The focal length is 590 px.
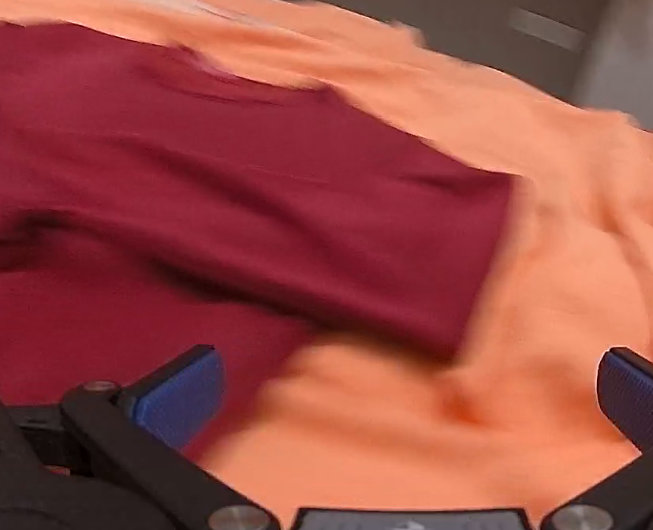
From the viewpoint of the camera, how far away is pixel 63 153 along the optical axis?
301 mm

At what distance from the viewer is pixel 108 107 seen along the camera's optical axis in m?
0.37

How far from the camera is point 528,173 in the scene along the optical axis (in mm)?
430

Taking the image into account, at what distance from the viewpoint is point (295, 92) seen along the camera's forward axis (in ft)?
1.52

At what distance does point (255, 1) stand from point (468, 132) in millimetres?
850

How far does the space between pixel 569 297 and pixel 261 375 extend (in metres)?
0.17

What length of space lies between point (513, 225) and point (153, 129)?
22.9 centimetres

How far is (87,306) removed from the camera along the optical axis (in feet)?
0.73

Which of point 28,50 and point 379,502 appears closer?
point 379,502

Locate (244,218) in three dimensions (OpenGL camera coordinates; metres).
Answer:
(-0.040, 0.022, -0.285)

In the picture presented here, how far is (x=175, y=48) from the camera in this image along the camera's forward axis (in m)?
0.48

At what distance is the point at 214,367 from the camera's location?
126mm

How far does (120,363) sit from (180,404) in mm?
101

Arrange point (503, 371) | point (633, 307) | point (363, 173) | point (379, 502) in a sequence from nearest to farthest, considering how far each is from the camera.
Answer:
point (379, 502) → point (503, 371) → point (633, 307) → point (363, 173)

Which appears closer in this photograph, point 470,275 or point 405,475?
point 405,475

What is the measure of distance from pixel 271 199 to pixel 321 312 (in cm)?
7.2

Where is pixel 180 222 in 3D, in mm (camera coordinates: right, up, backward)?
(-70, 19, -271)

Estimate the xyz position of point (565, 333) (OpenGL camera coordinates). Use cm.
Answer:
(11.7, -3.6, -27.2)

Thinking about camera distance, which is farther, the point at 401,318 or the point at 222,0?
the point at 222,0

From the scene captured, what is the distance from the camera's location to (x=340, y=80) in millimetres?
561

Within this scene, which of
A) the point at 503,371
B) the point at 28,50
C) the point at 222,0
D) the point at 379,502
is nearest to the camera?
the point at 379,502

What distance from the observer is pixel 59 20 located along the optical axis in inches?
21.70

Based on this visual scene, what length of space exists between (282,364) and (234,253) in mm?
57
